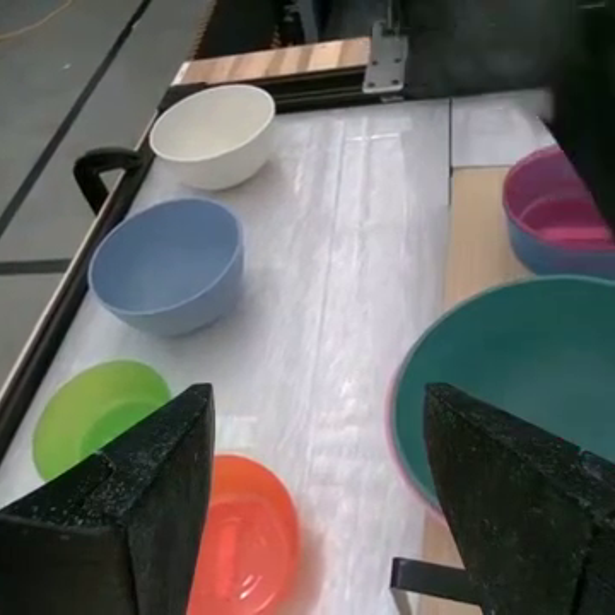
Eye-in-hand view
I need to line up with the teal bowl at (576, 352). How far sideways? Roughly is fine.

I'd say 16cm right.

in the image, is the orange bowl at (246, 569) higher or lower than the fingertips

In the image, the orange bowl at (246, 569) appears lower than the fingertips.

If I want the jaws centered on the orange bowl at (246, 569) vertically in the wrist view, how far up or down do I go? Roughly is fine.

It's 23cm down.

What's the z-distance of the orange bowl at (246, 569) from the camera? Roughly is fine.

I'd estimate 37cm.

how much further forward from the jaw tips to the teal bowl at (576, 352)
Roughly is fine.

About 18cm along the axis.

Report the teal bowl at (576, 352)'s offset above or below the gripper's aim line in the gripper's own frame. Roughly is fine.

Go 7cm down.

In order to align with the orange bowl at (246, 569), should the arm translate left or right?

Left!

